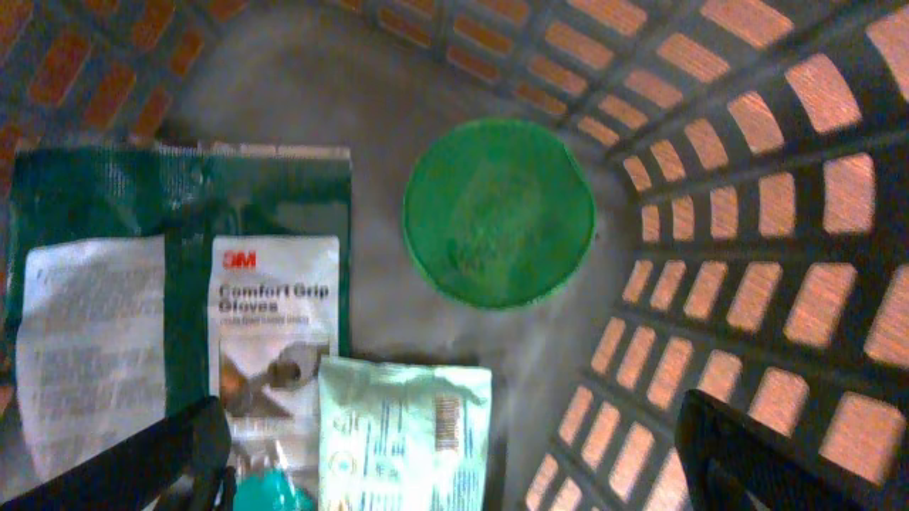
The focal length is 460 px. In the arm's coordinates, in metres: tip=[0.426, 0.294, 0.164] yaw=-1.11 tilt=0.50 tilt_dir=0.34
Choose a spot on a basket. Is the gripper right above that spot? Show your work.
Basket: at (355, 98)
Spot straight below the gripper: (434, 334)
Error right in the picture ≈ -0.041 m
Error up in the picture ≈ 0.120 m
Picture right, in the arm's axes = (cos(yaw), sin(yaw)) = (cos(-1.11), sin(-1.11)) = (0.445, -0.896)
Picture up, in the arm's axes = (-sin(yaw), cos(yaw)) = (0.896, 0.445)
Move = error right × picture right + error up × picture up = -0.041 × (0.445, -0.896) + 0.120 × (0.896, 0.445) = (0.089, 0.090) m
Goal = tip + move = (0.426, 0.294) + (0.089, 0.090) = (0.515, 0.384) m
Length of the move = √(0.089² + 0.090²) = 0.127 m
Lined up (within 0.02 m)? 0.127 ≥ 0.02, so no
